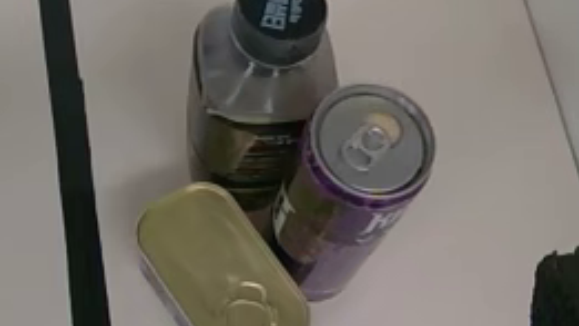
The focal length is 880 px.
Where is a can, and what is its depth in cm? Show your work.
Pixel: (369, 143)
Opposite edges: (299, 154), (393, 225)
Span in pixels = sqrt((393 - 299)^2 + (225 - 154)^2) = 118 px
Actual span: about 5.2 cm
Depth = focal length * actual span / span in pixels = 880 * 5.2 / 118 = 38.8 cm
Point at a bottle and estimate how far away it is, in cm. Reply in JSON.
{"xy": [265, 65], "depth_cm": 37.9}
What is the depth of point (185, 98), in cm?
53.0
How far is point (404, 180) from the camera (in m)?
0.366
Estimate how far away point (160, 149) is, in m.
0.514
